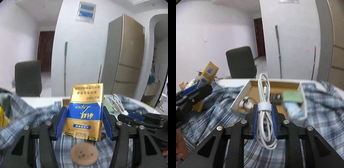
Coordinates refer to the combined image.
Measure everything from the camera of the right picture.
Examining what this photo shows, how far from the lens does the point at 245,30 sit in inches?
106.49

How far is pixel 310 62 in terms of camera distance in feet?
3.67

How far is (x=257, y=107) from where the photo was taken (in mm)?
113

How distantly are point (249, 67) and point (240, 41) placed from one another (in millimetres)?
2041

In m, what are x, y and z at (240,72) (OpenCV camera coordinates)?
(-0.285, -0.166, 1.125)

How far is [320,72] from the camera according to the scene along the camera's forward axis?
38.72 inches

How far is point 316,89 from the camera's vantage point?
0.985 ft

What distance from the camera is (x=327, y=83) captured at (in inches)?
13.07

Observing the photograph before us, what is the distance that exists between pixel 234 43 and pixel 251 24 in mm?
1745

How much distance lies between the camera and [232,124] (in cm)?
23.5

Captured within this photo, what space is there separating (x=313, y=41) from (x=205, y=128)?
4.975ft

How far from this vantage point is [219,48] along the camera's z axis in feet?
5.81

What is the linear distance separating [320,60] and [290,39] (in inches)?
23.49

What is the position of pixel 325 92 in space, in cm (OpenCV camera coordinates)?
(27.5, 3.1, 25.0)

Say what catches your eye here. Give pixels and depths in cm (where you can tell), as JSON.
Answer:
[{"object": "dark chair", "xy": [241, 63], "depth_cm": 104.8}, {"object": "coiled white cable", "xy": [264, 103]}, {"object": "plaid shirt", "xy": [328, 116], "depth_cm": 18.6}, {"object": "open white cardboard box", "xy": [243, 95], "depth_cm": 32.6}]

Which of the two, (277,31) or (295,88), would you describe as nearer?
(295,88)

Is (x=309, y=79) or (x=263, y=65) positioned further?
(x=263, y=65)

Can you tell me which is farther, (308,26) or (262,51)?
(262,51)
